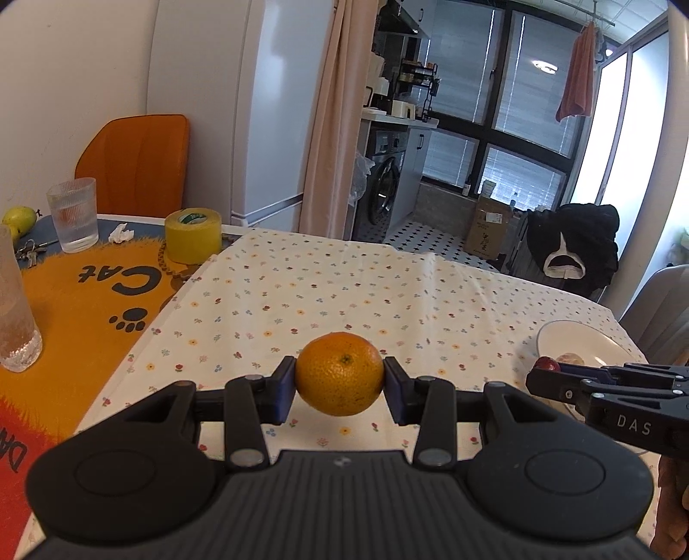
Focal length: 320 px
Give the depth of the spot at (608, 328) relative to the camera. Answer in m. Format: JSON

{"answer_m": 0.416}

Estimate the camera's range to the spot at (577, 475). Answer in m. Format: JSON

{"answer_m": 0.043}

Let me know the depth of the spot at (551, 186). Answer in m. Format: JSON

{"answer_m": 2.229}

